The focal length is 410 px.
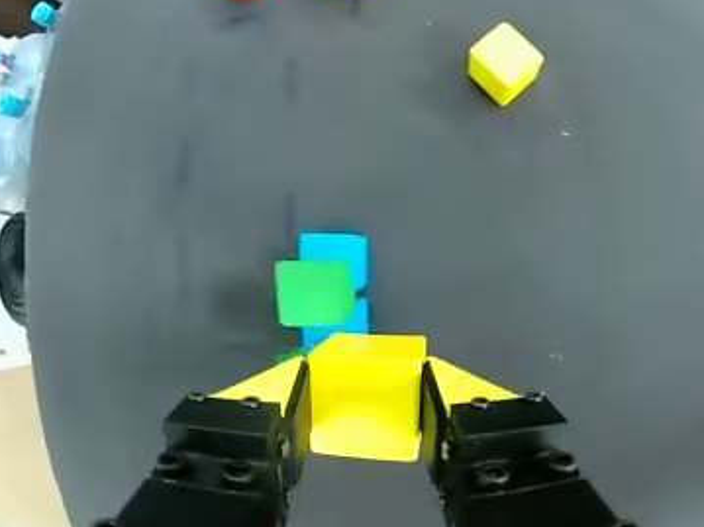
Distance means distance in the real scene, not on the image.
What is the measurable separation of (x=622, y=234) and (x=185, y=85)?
1.028ft

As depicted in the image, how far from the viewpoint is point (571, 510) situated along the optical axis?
0.169 feet

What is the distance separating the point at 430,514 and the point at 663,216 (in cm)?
23.9

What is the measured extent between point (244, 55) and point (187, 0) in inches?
3.61

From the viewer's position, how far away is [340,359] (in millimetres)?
104

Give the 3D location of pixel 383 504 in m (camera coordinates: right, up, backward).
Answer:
(0.019, -0.163, -0.243)

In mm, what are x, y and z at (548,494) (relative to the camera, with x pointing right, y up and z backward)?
(32, -41, -57)

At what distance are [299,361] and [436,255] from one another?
14.2 cm

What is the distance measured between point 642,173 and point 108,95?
406 mm

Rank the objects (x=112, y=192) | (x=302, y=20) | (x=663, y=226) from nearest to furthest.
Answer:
1. (x=663, y=226)
2. (x=302, y=20)
3. (x=112, y=192)

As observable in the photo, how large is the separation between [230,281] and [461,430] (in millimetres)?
215

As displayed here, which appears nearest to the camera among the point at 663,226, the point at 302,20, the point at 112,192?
the point at 663,226

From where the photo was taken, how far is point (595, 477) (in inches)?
8.28

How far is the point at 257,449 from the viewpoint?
0.07 metres

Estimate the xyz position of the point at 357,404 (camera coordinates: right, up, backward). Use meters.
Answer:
(0.001, -0.037, -0.102)

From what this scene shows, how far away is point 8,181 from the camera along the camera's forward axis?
2.867 ft

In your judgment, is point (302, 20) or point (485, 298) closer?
point (485, 298)

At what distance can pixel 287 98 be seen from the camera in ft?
0.82

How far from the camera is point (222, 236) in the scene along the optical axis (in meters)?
0.26

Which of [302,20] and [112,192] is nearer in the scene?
[302,20]

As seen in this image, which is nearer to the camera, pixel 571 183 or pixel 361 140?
pixel 571 183

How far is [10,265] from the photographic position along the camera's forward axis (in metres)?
0.85

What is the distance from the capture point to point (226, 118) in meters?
0.26
